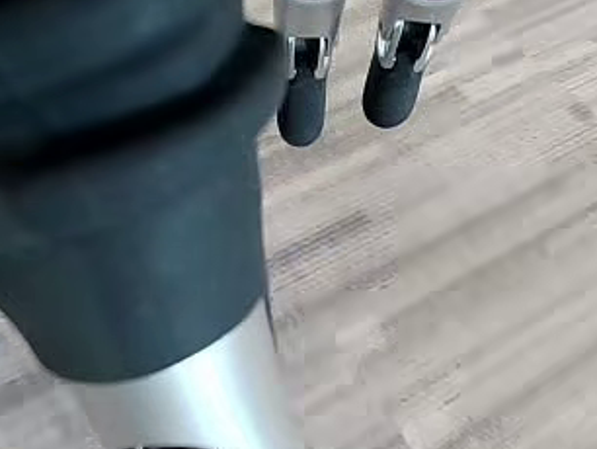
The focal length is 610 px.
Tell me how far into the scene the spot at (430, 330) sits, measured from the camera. 608mm
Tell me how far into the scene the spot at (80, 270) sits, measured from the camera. 69mm
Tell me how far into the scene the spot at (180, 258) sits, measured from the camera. 73mm
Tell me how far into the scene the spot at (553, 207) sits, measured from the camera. 725mm
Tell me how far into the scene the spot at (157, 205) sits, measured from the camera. 64mm
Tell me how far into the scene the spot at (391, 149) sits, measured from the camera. 738mm
